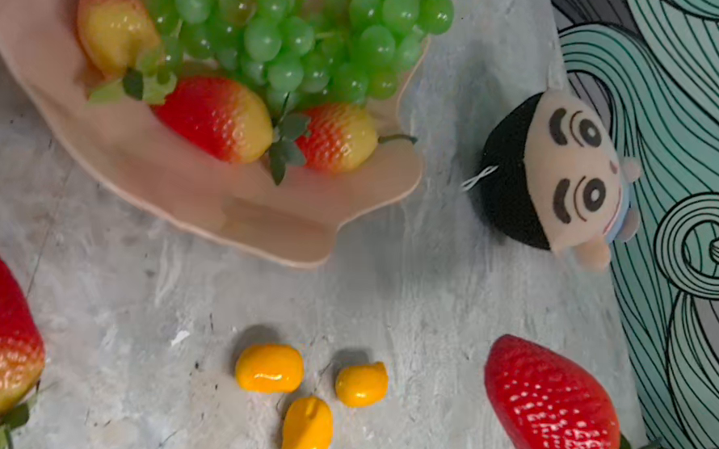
Pixel (690, 6) lies at roughly 62.6 centimetres from the camera.
Measured from the camera, pixel (100, 438) is 22.1 centimetres away.
Pixel (134, 259) is at a depth of 25.2 centimetres.
From the viewpoint of this photo, pixel (174, 219) is 21.3 centimetres away.
In terms of distance to the camera, between pixel (498, 230) and pixel (311, 446) the larger belongs to pixel (498, 230).
The distance from the camera to pixel (382, 382) comes out to 32.1 centimetres.
